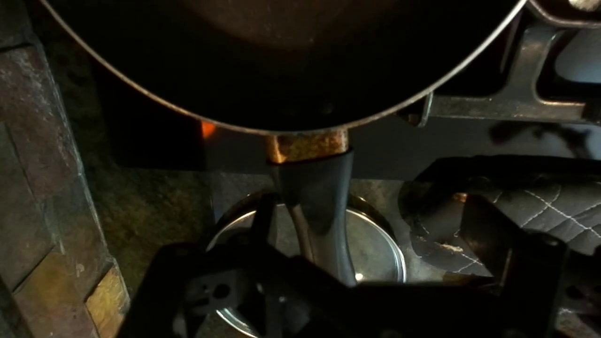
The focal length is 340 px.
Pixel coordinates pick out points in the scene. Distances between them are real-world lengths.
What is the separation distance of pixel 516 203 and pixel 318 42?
18.5 cm

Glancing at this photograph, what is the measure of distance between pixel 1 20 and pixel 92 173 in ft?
0.398

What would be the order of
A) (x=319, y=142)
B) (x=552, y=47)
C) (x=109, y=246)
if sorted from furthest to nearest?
(x=109, y=246) → (x=552, y=47) → (x=319, y=142)

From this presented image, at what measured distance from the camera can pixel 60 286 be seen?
26.1cm

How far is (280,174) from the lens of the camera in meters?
0.164

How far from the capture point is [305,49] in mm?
177

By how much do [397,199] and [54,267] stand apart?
27.3 centimetres

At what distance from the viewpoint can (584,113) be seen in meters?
0.219

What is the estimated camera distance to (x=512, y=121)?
0.828 feet

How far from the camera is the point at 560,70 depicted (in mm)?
225

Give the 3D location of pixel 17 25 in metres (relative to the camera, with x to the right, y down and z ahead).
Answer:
(-0.176, -0.090, 0.212)

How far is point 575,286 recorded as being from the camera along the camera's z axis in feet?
0.369

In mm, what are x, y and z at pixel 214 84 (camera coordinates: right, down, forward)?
(-42, -41, 164)

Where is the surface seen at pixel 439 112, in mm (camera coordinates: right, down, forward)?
(86, -37, 218)

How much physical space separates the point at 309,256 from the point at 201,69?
109mm

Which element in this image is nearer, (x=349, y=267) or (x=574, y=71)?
(x=349, y=267)

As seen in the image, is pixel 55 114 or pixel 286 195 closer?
pixel 286 195

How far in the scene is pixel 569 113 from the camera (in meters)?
0.218

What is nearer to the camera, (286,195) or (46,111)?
(286,195)

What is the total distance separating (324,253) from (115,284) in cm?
25.5

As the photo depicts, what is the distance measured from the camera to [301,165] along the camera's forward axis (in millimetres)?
161

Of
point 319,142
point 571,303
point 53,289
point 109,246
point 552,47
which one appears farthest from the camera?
point 109,246

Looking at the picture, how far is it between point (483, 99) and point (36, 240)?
1.017 ft
